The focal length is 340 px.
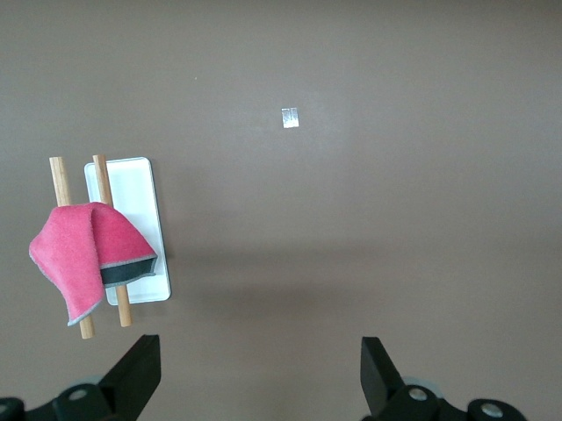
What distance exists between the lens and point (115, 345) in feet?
1.92

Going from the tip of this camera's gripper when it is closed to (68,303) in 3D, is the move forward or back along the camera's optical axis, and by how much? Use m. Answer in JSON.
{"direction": "forward", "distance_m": 0.281}

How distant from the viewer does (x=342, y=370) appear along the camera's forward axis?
1.923 feet

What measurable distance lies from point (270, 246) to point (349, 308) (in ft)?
0.56

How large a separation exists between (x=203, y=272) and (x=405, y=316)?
0.35 metres

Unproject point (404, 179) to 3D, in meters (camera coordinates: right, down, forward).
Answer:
(0.195, -0.057, 0.548)

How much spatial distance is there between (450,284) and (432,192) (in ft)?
0.52

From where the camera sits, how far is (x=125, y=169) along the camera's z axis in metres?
0.55

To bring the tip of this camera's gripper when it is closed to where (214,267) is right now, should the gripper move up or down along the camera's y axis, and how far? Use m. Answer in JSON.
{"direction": "down", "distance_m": 0.027}

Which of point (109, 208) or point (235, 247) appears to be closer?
point (109, 208)

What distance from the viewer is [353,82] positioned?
1.744 feet

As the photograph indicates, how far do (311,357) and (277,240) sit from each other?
213mm

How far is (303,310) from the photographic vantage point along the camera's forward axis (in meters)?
0.57

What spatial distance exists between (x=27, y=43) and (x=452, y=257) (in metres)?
0.76

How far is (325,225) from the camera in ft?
1.83

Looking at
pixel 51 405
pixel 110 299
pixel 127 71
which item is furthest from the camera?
pixel 110 299

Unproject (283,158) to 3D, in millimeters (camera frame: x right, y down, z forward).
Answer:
(-1, -90, 546)

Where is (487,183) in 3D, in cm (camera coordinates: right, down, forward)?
(33.1, -5.0, 54.7)

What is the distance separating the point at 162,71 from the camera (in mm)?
532

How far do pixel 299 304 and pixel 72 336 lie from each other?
398mm

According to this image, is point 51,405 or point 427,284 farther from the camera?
point 427,284

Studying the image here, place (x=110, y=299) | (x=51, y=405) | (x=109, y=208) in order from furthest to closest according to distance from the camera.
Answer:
(x=110, y=299)
(x=109, y=208)
(x=51, y=405)

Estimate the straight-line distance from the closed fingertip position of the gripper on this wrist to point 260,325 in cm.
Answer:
43.5

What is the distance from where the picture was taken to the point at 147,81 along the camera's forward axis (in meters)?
0.53

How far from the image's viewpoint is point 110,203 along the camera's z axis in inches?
18.16

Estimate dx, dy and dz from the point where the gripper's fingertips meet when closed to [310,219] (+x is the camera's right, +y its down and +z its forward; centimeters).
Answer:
(5.4, -5.4, 39.3)

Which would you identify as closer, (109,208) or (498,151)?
(109,208)
